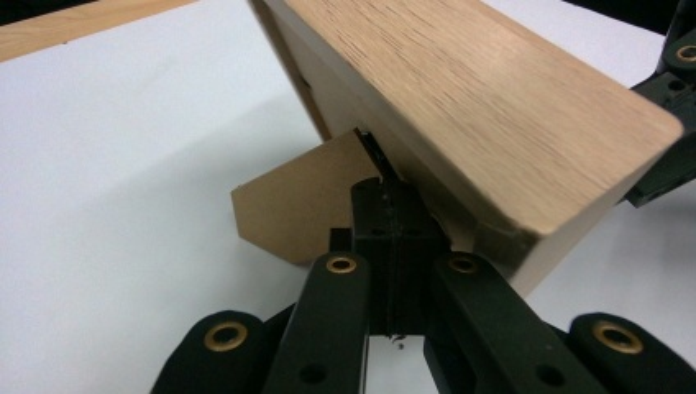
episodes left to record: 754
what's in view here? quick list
A wooden box-like object, a brown flap with angled corners, black gripper parts, another black robot part at the right, and a white tabletop.
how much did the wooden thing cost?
Can't tell from the photo.
How far does the point at (x=304, y=204) sit from pixel (x=122, y=253)?
about 8.8 centimeters
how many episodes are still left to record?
754 episodes
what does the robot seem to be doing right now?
It seems to be gripping or working at the brown flap next to the wooden object.
which one is more distant the point at (x=304, y=204) or pixel (x=56, y=240)
pixel (x=56, y=240)
